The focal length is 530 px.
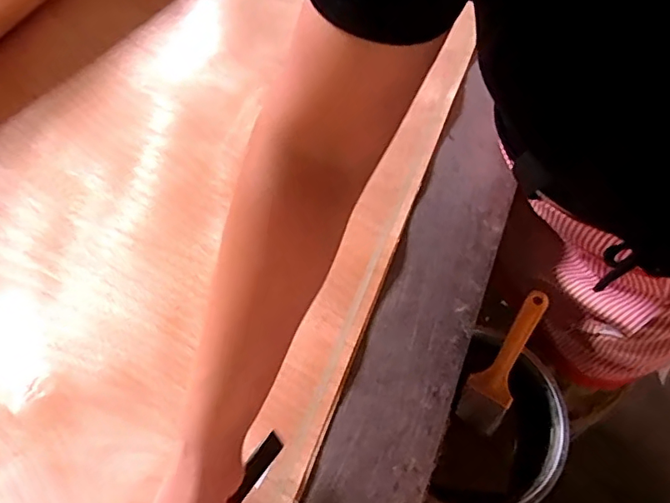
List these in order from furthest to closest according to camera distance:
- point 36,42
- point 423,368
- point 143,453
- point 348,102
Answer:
point 36,42
point 423,368
point 143,453
point 348,102

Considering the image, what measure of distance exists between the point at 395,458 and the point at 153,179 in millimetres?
369

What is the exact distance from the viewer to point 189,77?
0.648m

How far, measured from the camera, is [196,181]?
0.565m

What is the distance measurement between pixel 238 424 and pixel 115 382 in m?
0.162

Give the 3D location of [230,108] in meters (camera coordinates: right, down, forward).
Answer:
(-0.121, -0.166, 0.618)

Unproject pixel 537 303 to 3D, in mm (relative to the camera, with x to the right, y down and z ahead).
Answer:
(222, 57, 585)

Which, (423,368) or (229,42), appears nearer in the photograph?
(423,368)

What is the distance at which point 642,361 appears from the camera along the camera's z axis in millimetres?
609

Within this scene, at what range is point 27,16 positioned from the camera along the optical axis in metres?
0.651

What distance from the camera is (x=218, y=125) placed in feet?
1.987

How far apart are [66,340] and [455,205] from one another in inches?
15.80

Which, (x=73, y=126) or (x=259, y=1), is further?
(x=259, y=1)

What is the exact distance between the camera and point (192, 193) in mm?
557

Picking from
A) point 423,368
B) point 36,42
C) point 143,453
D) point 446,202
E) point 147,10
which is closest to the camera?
point 143,453

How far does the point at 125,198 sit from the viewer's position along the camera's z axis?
0.554m

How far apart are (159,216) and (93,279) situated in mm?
89

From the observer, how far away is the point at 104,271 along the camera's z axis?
50.9cm

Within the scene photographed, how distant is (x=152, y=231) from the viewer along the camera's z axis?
534mm

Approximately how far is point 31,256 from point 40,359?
0.107m

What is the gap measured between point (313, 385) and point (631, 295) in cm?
35.2

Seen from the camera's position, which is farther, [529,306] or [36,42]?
[36,42]

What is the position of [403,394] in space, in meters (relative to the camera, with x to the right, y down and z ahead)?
(0.061, 0.127, 0.475)
